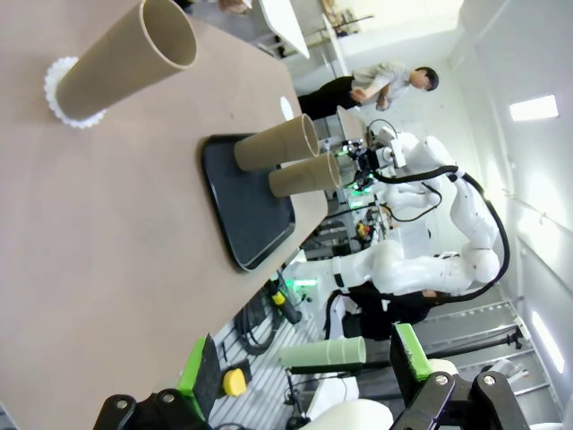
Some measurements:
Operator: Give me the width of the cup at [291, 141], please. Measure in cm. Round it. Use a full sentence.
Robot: For the cup at [291, 141], the width is 7 cm.
